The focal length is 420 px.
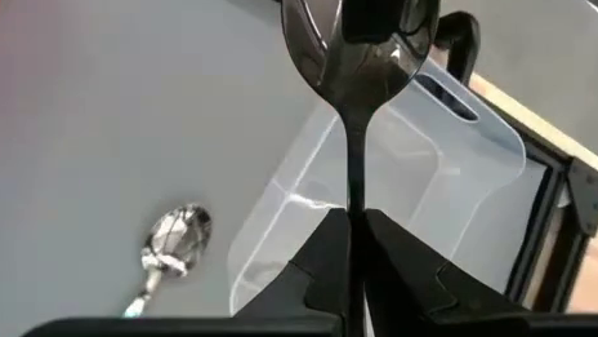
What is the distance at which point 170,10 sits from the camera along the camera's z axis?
11.67 inches

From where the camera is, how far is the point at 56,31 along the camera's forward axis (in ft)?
0.908

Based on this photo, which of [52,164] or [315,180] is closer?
[52,164]

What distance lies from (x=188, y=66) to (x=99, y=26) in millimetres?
61

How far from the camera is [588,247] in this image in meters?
0.408

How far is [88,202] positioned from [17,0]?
0.440 feet

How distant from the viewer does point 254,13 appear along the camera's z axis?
0.313 metres

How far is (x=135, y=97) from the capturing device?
0.293m

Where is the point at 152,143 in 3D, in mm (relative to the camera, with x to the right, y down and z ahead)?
(-101, -17, 297)

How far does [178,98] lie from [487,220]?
11.05 inches

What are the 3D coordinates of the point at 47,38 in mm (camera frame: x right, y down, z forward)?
(-162, -84, 275)

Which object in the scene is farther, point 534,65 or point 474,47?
point 534,65

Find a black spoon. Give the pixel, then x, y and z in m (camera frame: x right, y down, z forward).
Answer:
[361,8], at (0.016, -0.040, 0.102)

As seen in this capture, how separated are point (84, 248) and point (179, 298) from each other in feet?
0.237

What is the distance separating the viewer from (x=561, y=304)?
1.300ft

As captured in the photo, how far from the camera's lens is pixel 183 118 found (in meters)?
0.302

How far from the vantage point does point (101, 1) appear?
0.930 ft

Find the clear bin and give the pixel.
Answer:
(378, 190)
